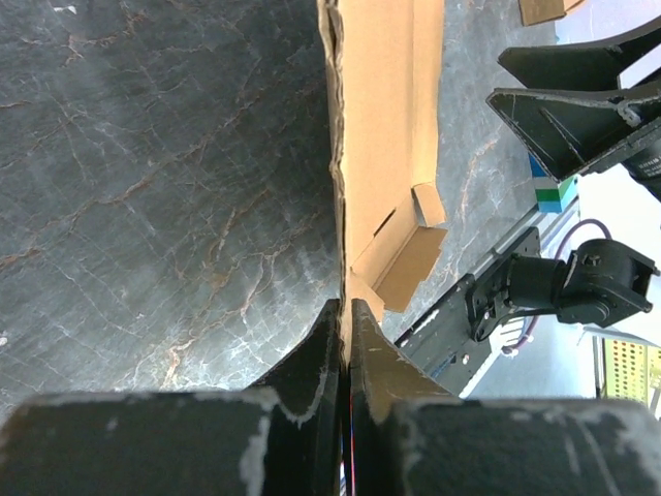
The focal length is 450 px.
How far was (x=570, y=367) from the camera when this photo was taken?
78.2 cm

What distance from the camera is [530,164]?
0.591 metres

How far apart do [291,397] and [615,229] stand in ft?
2.691

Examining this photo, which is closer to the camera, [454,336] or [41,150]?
[41,150]

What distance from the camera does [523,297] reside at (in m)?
0.513

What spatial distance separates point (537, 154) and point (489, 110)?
0.203m

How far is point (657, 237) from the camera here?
68.8 cm

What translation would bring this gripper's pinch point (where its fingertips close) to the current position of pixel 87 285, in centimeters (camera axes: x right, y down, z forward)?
(-12.3, -0.1, 7.2)

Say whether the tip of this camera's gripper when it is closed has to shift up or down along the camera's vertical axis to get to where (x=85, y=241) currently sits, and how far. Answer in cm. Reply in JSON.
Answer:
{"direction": "up", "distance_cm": 2.2}

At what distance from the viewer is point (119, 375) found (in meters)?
0.235

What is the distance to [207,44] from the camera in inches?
10.06

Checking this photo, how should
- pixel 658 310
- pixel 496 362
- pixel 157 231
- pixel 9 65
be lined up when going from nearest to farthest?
1. pixel 9 65
2. pixel 157 231
3. pixel 658 310
4. pixel 496 362

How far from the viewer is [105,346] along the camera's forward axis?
229 mm

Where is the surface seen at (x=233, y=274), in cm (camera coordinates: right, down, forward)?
(-5.9, 1.6, 27.9)

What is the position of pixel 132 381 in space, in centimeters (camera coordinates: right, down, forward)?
(-10.4, 7.1, 24.0)

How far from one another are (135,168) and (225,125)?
0.060 metres

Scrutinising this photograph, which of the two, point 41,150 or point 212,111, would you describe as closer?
point 41,150

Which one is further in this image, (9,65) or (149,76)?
(149,76)

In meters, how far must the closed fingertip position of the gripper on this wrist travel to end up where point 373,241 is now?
0.195

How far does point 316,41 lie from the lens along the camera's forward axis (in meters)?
0.312

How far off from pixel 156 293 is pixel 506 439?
0.240 metres

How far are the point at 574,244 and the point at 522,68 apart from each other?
1.500 feet

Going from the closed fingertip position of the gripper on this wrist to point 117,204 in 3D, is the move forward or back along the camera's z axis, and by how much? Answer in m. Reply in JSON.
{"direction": "forward", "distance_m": 0.079}

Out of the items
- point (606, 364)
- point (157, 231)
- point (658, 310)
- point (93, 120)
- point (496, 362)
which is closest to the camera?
point (93, 120)

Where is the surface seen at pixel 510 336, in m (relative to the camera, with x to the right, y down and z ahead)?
(0.236, 0.116, 0.572)

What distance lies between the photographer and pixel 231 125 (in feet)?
0.887

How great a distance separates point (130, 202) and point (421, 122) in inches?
10.54
